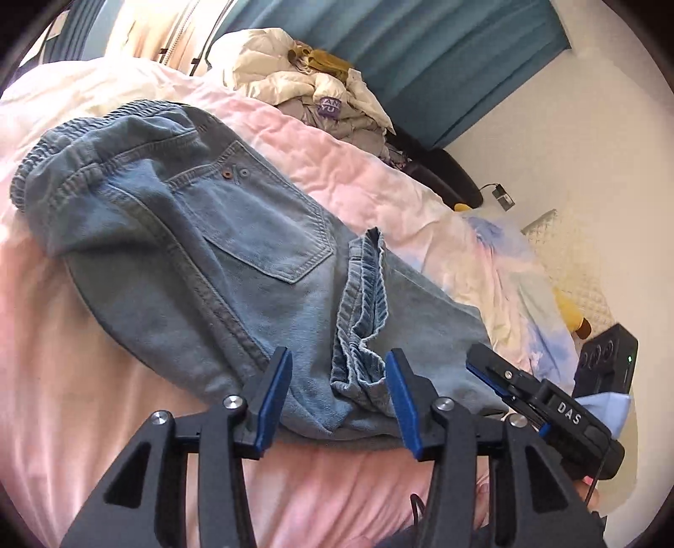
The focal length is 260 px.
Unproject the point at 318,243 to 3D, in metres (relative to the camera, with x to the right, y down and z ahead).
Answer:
(-0.019, -0.046, 0.262)

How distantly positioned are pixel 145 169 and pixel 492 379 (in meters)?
0.28

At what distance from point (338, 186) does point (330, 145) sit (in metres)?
0.11

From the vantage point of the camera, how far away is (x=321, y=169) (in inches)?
16.23

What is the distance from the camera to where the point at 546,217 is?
40.05 inches

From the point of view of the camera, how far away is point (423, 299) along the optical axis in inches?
14.41

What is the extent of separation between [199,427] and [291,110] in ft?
3.21

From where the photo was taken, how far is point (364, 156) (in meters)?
0.53

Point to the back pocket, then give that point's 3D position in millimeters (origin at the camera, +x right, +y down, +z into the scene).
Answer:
[269,227], at (-63, -57, 234)

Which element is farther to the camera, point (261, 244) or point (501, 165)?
point (501, 165)

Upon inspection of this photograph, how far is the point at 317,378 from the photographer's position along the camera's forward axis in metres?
0.18

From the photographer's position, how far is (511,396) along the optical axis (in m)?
0.14

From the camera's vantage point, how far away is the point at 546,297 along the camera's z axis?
0.73 meters

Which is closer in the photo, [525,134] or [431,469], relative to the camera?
[431,469]

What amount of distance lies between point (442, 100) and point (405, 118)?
0.30 m

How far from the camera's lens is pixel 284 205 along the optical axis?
0.900 ft

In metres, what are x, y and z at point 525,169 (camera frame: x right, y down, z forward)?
(1.183, -0.744, 1.178)

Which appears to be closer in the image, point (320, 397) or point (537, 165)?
point (320, 397)

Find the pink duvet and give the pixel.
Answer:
(84, 379)
